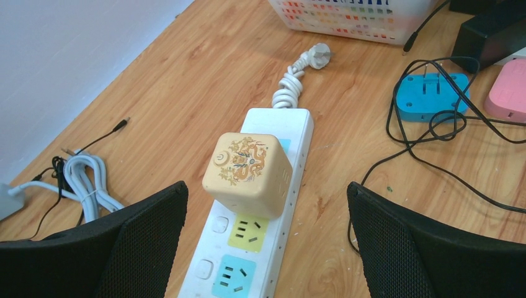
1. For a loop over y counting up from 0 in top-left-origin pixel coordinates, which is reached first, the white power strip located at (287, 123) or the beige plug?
the white power strip
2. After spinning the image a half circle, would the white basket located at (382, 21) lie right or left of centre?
left
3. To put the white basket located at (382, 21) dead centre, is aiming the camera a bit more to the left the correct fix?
no
